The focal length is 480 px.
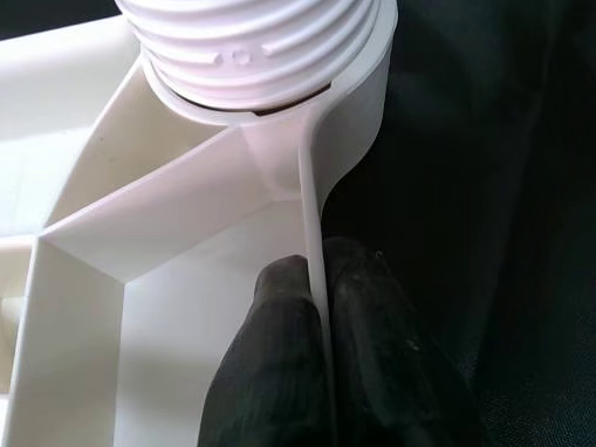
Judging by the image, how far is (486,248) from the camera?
128 millimetres

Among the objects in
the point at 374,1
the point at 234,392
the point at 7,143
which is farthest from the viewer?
the point at 7,143

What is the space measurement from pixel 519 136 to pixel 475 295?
5.2 centimetres

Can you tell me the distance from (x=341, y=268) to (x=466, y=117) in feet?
0.298

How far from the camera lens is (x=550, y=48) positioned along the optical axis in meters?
0.150

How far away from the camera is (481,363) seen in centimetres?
11.4

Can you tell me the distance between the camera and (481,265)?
0.126 meters

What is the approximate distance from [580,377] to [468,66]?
96mm

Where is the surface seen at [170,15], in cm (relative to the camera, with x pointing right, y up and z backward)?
(-2.3, 3.7, -8.5)

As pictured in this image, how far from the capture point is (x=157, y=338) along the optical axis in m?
0.134

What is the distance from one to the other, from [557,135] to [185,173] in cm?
10.5

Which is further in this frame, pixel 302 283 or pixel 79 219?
pixel 79 219

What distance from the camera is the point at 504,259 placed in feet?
0.413

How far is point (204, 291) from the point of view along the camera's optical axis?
0.135 metres

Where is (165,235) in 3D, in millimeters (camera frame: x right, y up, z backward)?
(-38, -4, -134)

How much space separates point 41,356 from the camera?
114 mm

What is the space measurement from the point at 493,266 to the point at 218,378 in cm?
8.8

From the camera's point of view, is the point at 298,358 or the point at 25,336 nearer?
the point at 298,358

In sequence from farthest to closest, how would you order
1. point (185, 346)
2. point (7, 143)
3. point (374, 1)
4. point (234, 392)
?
point (7, 143) → point (185, 346) → point (374, 1) → point (234, 392)

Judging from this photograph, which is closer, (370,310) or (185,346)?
(370,310)

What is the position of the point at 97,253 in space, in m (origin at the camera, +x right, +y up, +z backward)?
(-0.057, -0.009, -0.134)

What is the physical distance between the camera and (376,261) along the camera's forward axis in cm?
8.1

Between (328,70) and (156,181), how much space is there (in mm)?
49
